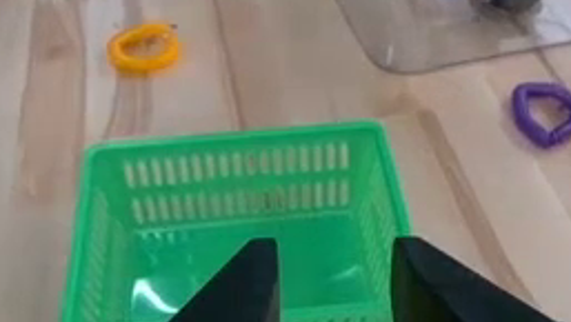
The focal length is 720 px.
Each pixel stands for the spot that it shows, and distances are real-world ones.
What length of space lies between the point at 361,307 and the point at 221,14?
0.315 meters

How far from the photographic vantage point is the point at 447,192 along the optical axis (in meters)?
0.414

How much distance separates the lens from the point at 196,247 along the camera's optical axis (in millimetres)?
390

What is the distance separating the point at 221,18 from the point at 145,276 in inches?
9.36

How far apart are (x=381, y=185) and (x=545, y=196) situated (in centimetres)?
11.4

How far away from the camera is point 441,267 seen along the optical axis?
0.095 m

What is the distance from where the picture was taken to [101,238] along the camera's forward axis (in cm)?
34.8

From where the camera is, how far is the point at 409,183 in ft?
1.381

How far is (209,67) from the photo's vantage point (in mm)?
503

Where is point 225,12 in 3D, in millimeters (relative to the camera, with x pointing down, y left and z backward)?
(-114, 46, -553)

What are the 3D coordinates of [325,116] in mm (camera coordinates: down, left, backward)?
(-29, -26, -463)

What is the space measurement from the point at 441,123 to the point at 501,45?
9.0 centimetres

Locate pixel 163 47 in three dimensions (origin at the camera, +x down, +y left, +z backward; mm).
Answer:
(-81, 87, -513)

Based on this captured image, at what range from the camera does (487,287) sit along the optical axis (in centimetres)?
8.9

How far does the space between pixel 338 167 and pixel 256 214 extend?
53mm

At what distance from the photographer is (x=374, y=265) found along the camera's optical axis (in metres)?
0.365

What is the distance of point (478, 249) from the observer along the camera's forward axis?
1.263 feet
